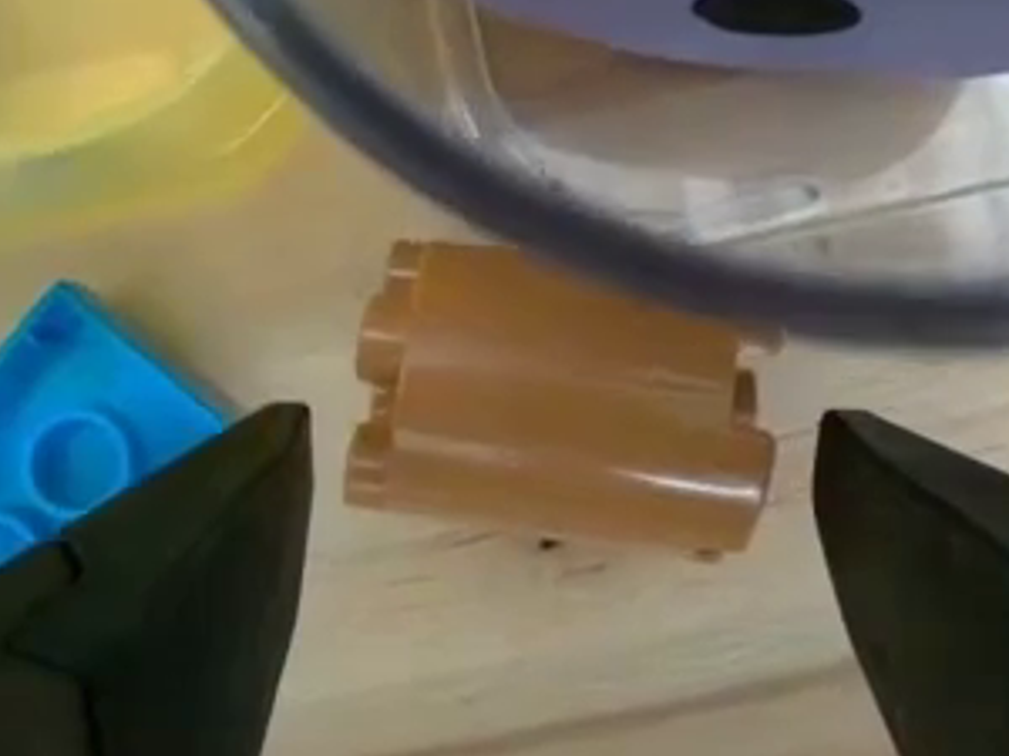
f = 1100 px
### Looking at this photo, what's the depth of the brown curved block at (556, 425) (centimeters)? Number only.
11.0

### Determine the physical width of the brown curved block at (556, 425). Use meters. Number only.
0.027

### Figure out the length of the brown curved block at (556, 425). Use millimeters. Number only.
42

